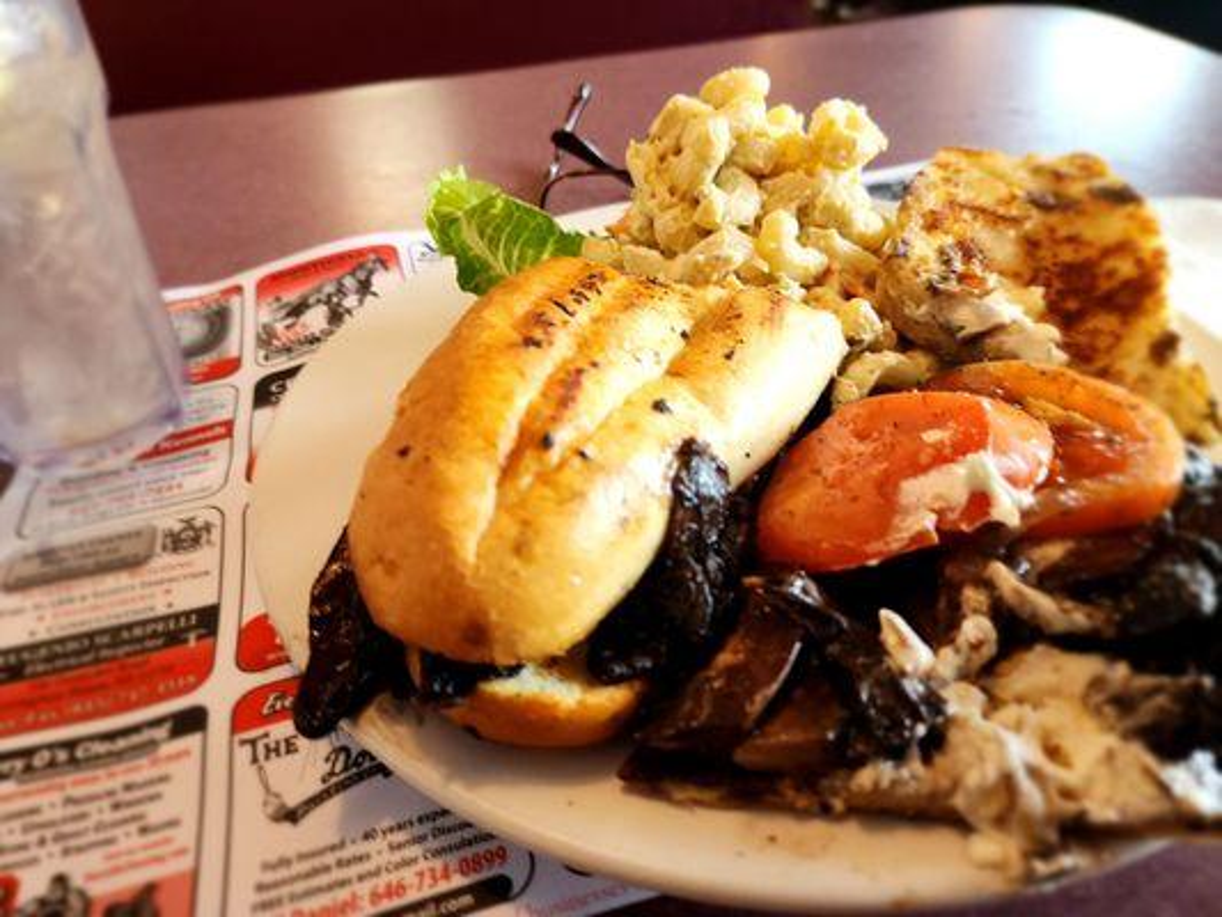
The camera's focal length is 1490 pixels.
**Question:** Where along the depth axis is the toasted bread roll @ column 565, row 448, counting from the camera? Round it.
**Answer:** 34 centimetres

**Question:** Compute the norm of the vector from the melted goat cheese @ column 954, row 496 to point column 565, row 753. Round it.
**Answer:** 11 centimetres

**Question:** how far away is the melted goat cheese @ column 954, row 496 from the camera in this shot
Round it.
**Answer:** 34 centimetres

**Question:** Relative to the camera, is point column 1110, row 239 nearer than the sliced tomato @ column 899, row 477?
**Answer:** no

